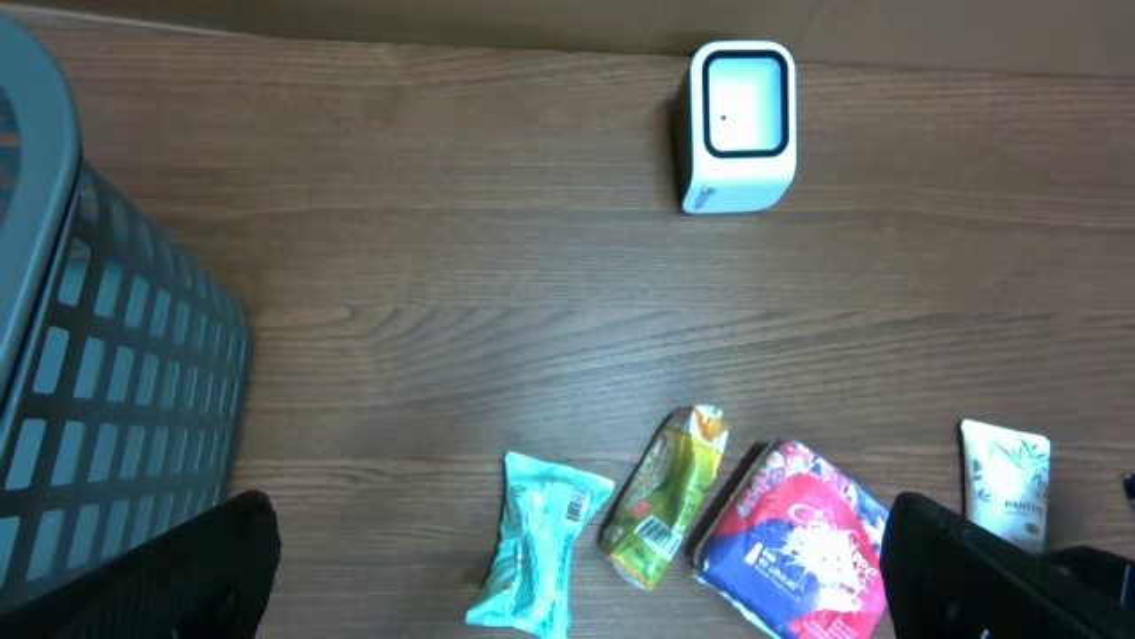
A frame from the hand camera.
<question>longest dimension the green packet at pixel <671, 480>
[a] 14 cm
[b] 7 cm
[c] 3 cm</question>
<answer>a</answer>
